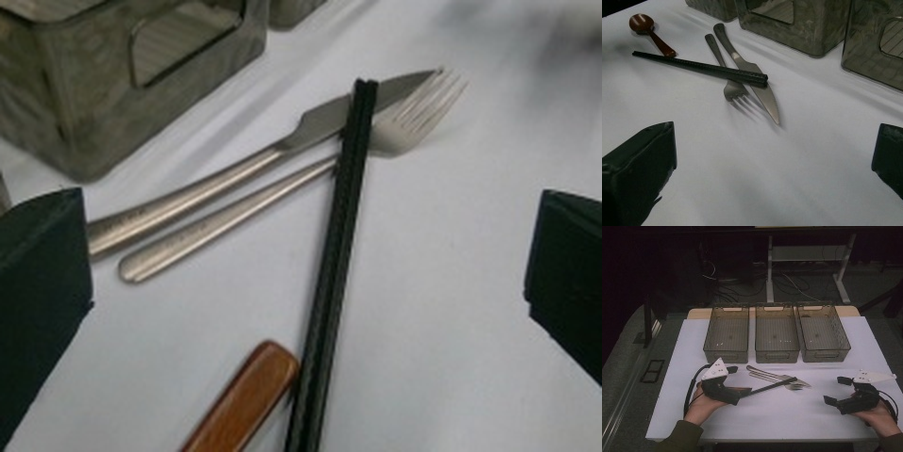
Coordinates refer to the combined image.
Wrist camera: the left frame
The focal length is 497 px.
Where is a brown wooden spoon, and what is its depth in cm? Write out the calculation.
Position in the image: (242, 411)
Edge pixels: (225, 392), (263, 421)
Size in the image = √((263 - 225)² + (421 - 392)²) = 48 px
Real size ≈ 1.4 cm
Distance from the camera = focal length · real size / size in the image = 497 · 1.4 / 48 = 14.5 cm
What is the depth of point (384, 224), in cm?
21.6
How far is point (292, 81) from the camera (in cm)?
28.7
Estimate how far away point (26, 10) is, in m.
0.320
